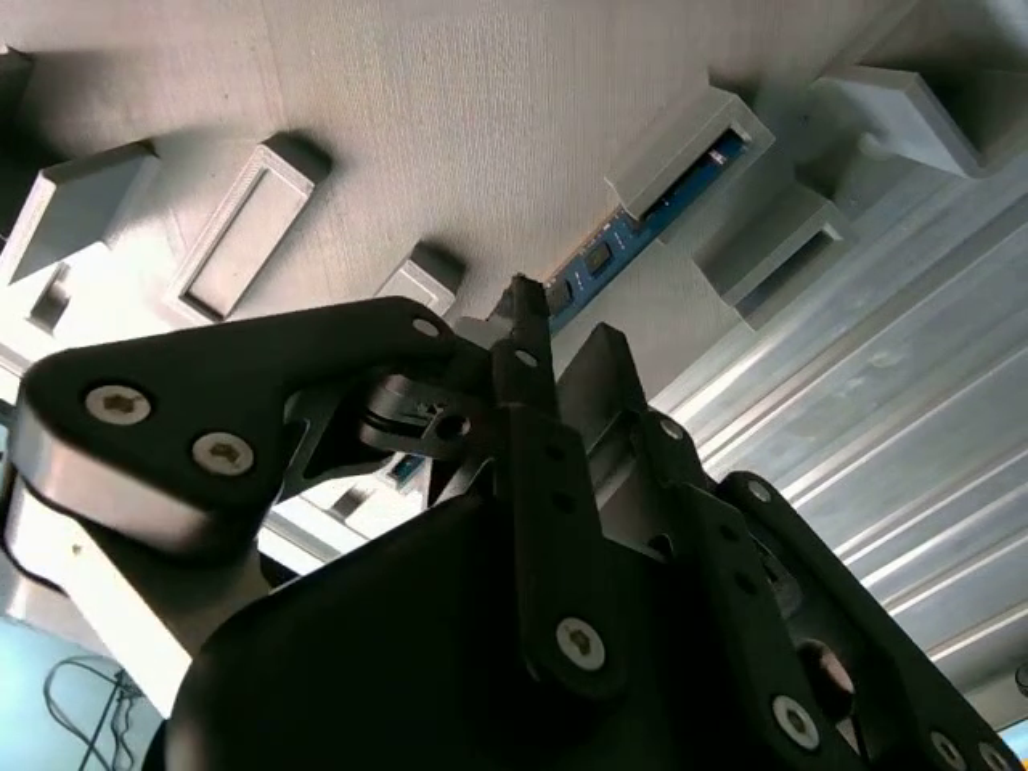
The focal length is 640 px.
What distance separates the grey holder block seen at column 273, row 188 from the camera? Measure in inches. approximately 6.6 inches
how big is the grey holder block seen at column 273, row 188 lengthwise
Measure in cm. approximately 6.0 centimeters
